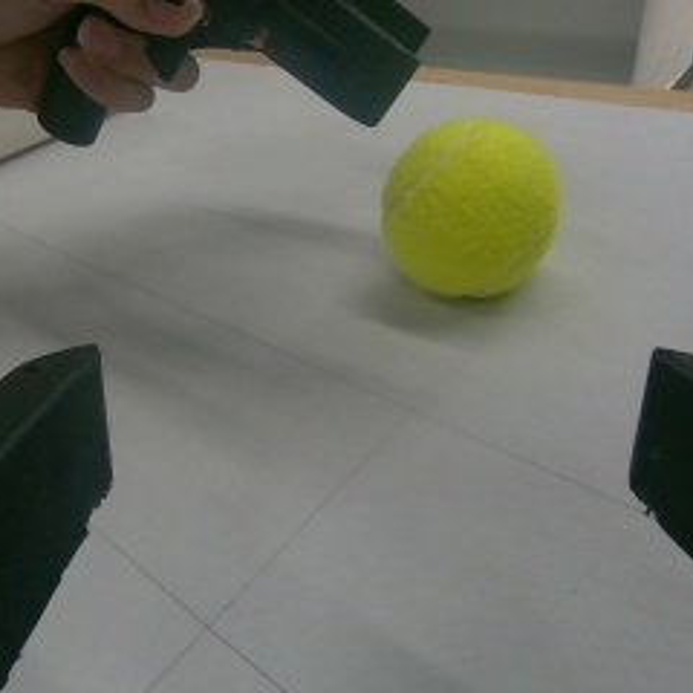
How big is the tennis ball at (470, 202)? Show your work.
True span ≈ 6.2 cm
Opposite edges: (470, 119), (470, 295)
Span in the image = 295 - 119 = 176 px
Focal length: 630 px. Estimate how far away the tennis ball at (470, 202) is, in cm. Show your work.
Depth = focal length · true span / span in the image = 630 · 6.2 / 176 = 22.2 cm
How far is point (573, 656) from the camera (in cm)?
14.2
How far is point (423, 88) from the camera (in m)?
0.461
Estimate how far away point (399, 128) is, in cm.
40.7
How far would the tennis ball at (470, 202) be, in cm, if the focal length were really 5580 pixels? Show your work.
Depth = focal length · true span / span in the image = 5580 · 6.2 / 176 = 196.6 cm
